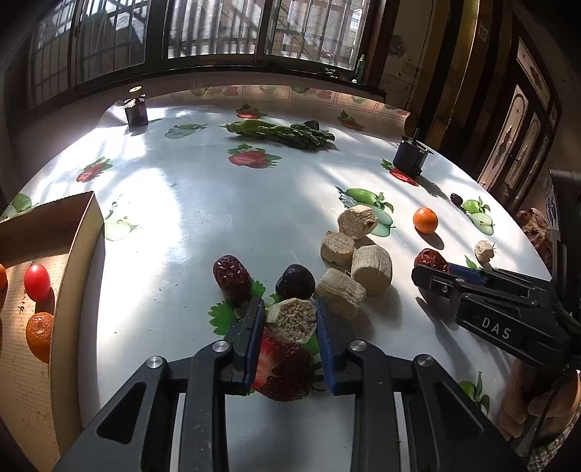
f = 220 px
Weighing the spot at pixel (397,104) against the dark round fruit located at (295,281) for camera distance, the nearer is the dark round fruit located at (295,281).
From the viewpoint of this photo, the spot at pixel (149,287) is 0.14 m away.
The 3D distance between the wrinkled red date located at (231,278) and the spot at pixel (199,114) comes to 0.49 m.
